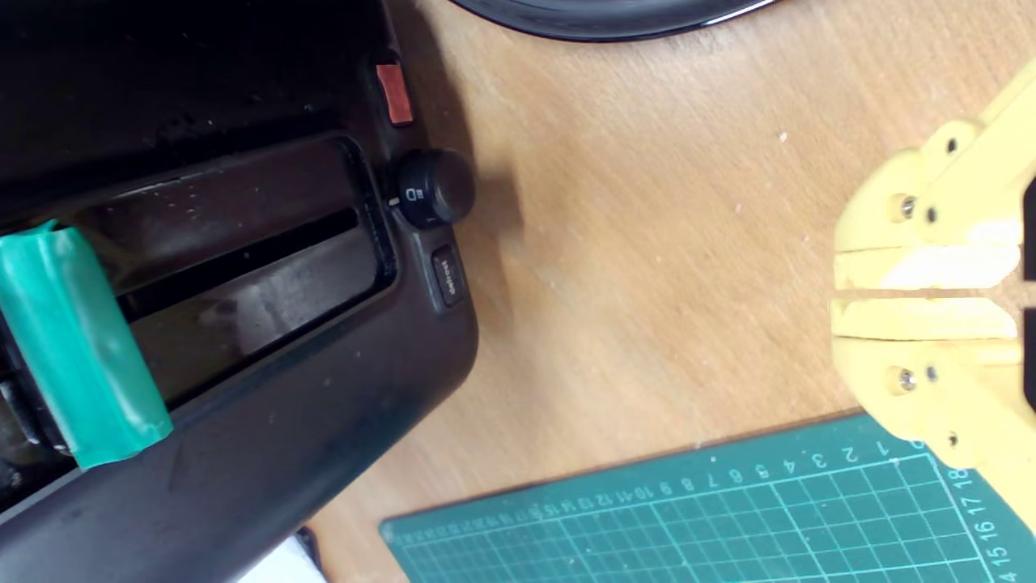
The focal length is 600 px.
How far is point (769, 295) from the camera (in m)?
0.28
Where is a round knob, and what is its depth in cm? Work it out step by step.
Position in the image: (437, 179)
Endpoints: (397, 195), (474, 180)
Apparent span = √((474 - 397)² + (195 - 180)²) = 78 px
Real span ≈ 3.8 cm
Distance from the camera = focal length × real span / apparent span = 600 × 3.8 / 78 = 29.2 cm
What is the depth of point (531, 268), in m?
0.35
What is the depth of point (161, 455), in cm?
19.1
